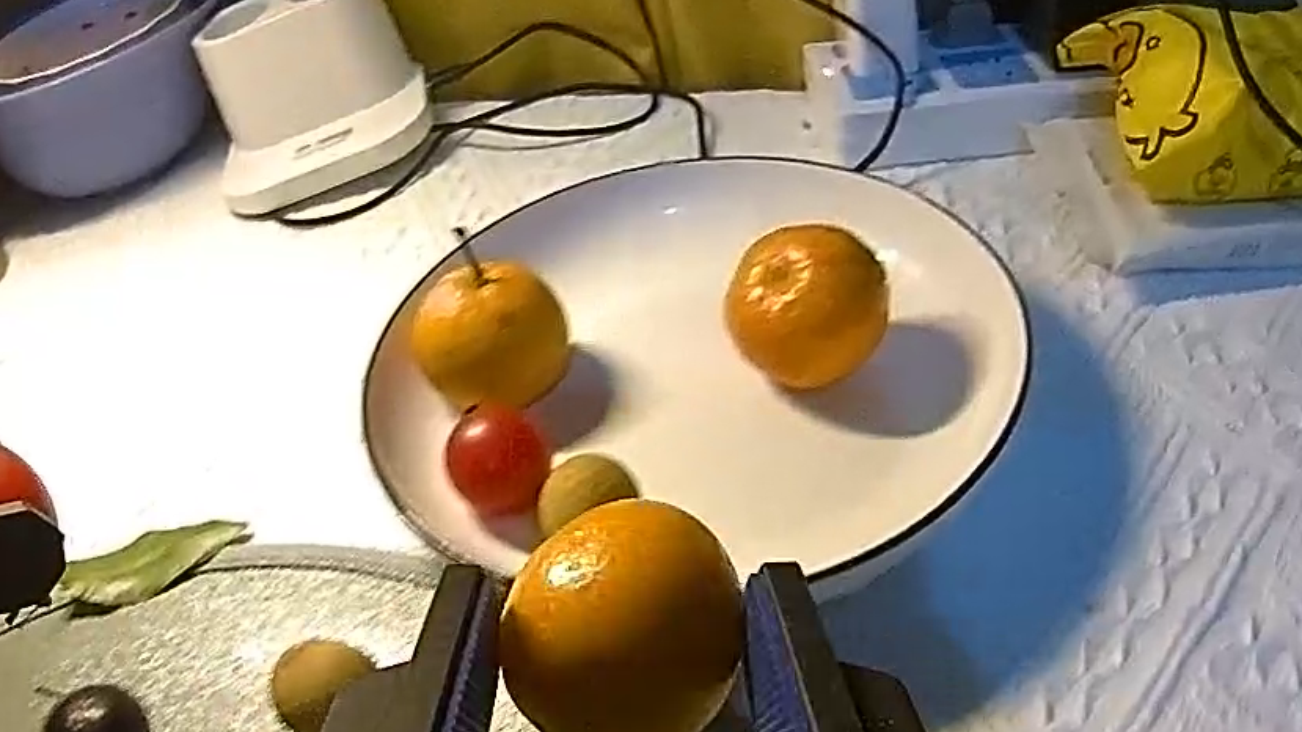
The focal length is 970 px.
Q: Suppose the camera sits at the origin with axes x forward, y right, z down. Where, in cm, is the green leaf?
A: [25.1, -13.4, 6.5]
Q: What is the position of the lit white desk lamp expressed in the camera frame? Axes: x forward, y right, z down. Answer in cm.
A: [42.0, -14.5, -11.1]
